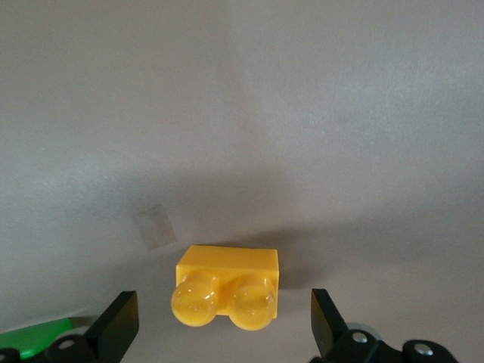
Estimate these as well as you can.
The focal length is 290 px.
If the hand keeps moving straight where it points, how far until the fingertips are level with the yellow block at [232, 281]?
10 mm
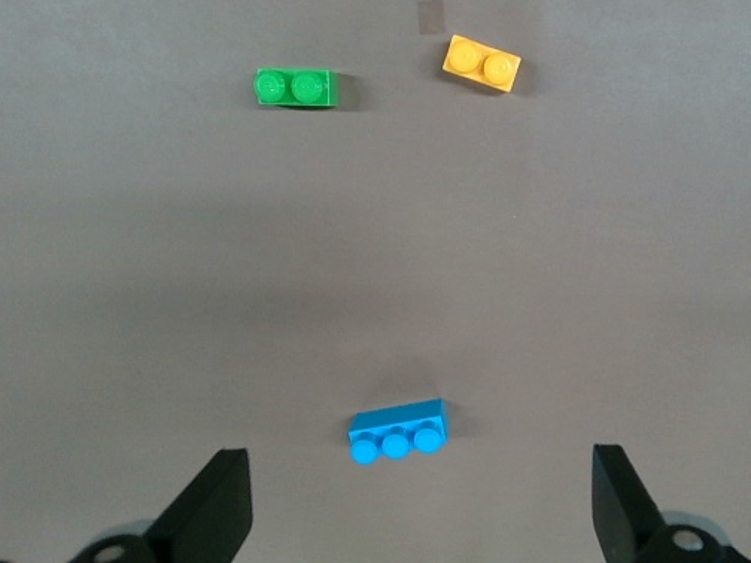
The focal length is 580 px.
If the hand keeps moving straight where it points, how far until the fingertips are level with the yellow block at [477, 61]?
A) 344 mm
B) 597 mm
A)
